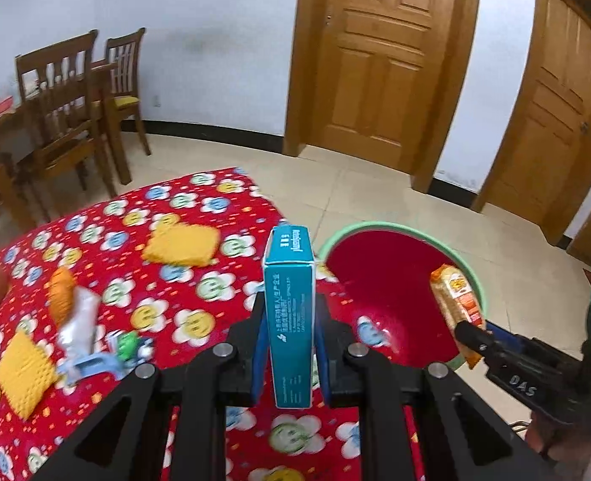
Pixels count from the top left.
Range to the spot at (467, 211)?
143.5 cm

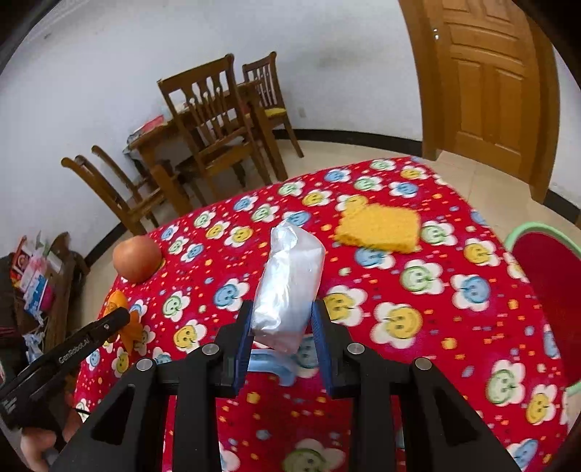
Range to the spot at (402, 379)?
6.0 cm

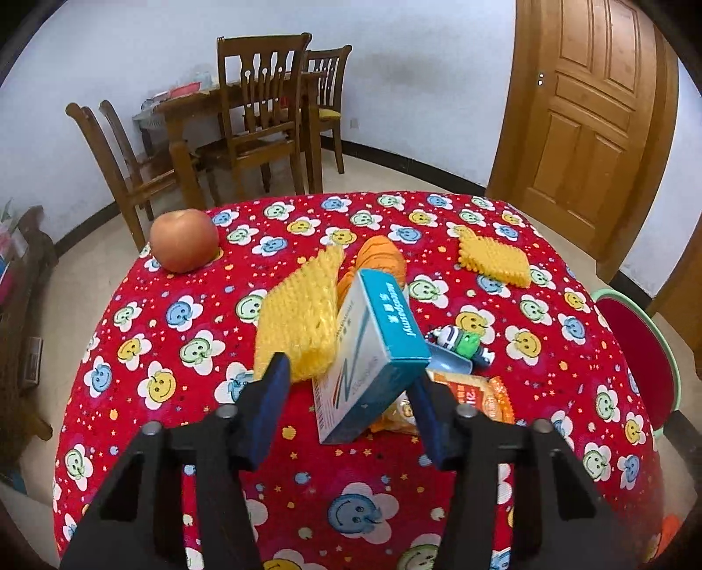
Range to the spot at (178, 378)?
16.4 cm

